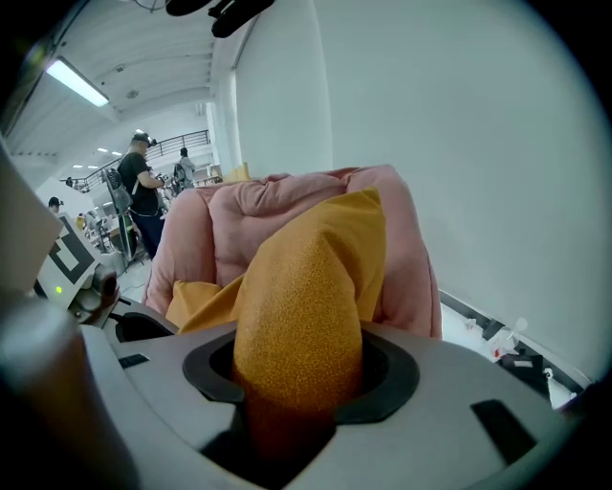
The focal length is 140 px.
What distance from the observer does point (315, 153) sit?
65.4 centimetres

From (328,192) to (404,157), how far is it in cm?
28.9

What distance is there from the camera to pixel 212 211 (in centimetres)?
35.9

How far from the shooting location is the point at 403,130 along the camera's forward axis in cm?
31.1

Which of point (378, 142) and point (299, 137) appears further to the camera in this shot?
point (299, 137)

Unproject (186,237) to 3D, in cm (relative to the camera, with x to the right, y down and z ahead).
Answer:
(-32.5, -2.1, 33.8)

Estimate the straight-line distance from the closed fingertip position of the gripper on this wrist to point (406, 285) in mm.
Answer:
188

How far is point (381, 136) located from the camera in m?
0.374

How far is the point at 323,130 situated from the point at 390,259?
0.640 m

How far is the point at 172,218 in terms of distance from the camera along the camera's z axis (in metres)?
0.328

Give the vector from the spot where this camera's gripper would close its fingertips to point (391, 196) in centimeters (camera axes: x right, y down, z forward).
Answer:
(17.6, -14.7, 14.1)

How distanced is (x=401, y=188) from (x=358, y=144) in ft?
1.096

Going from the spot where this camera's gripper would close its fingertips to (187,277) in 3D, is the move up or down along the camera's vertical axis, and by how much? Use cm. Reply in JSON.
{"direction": "down", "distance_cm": 3.2}

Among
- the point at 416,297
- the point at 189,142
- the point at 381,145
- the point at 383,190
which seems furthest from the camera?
the point at 189,142

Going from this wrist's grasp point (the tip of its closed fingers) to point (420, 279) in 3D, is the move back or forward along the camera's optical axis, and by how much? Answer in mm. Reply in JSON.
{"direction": "forward", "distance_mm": 81}

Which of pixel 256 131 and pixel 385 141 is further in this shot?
pixel 256 131

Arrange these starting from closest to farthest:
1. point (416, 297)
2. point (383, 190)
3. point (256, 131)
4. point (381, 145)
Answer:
point (416, 297), point (383, 190), point (381, 145), point (256, 131)

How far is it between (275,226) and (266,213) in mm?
38

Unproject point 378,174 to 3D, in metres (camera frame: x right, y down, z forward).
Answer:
(0.163, -0.155, 0.280)

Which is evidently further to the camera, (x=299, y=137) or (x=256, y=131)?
(x=256, y=131)

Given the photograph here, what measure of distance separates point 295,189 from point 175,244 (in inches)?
14.13

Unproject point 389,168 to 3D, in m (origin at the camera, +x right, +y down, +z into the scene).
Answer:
(0.191, -0.170, 0.274)

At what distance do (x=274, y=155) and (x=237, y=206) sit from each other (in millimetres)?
868

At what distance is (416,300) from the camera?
0.596ft

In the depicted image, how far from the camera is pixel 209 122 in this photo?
3.723 metres

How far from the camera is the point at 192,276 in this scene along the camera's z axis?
1.075 ft

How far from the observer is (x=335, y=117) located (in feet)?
1.553
